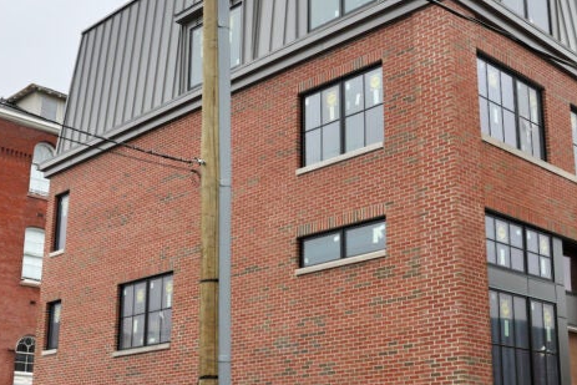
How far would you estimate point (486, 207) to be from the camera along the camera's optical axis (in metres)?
13.8

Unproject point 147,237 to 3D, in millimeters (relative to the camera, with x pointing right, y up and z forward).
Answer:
(-3096, -1004, 19392)

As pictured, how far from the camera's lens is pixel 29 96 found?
3963 cm

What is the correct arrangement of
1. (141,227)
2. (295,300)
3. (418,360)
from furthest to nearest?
(141,227)
(295,300)
(418,360)

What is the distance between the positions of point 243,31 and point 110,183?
213 inches

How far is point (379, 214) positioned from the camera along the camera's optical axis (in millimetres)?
14286

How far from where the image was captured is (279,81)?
17.1 m

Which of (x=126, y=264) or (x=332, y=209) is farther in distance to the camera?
(x=126, y=264)

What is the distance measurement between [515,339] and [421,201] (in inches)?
109

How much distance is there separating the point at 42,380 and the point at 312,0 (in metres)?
11.5

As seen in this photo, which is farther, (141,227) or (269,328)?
(141,227)

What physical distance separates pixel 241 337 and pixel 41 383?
7642 millimetres

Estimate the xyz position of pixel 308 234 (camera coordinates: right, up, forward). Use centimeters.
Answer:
(37, -77, 1561)

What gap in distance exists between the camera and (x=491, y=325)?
13398 millimetres

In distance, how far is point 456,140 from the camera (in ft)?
44.4

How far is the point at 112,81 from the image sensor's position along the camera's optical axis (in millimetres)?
22240

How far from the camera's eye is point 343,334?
1431cm

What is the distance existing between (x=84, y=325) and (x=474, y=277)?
1090 cm

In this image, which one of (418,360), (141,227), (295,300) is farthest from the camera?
(141,227)

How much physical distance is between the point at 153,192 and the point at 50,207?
498 cm

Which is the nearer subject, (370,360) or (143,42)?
(370,360)

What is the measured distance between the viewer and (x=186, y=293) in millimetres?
17771

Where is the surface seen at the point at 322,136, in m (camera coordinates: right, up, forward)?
(0.63, 1.03, 16.08)
